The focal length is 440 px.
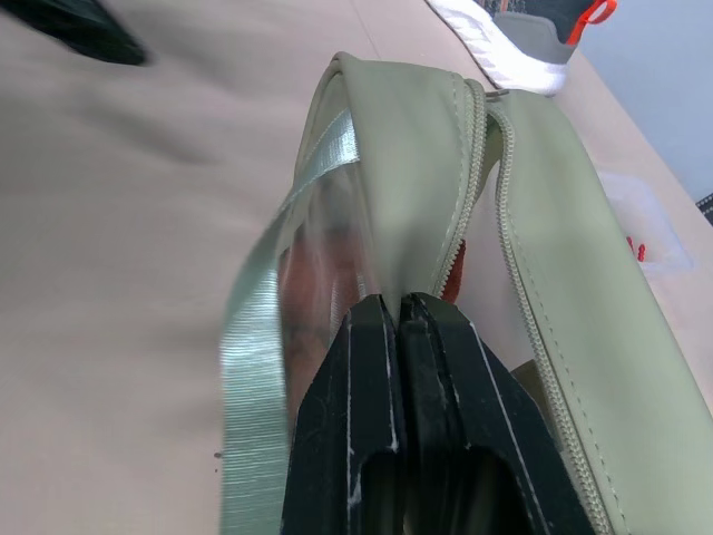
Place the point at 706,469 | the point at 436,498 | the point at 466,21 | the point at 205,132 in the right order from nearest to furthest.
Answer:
the point at 436,498
the point at 706,469
the point at 205,132
the point at 466,21

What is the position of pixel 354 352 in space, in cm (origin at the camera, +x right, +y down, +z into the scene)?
(0.0, 1.4, 7.0)

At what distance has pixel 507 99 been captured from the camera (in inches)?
5.17

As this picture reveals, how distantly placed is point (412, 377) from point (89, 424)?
0.183 m

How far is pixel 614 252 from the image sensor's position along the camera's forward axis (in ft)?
0.380

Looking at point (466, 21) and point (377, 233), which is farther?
point (466, 21)

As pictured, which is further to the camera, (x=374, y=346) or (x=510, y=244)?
(x=510, y=244)

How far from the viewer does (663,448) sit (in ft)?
0.291

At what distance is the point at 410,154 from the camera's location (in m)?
0.107

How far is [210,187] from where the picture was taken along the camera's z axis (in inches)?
10.95

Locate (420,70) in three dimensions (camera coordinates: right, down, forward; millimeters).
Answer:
(20, -58, 127)

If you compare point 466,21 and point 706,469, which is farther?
point 466,21

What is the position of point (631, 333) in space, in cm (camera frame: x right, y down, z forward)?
(6.6, 1.6, 10.3)

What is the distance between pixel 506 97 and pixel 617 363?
8.2 centimetres

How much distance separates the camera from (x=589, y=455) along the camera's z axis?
0.270 feet

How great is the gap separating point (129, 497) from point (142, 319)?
0.081 meters

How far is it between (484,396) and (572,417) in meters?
0.036

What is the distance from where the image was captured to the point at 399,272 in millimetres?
96

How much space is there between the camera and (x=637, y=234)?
43.7 cm

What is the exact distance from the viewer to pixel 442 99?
0.119 metres

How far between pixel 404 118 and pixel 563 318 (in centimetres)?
6.4

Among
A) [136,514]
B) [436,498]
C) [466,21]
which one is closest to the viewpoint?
[436,498]

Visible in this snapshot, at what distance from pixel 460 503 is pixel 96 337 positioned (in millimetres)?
202
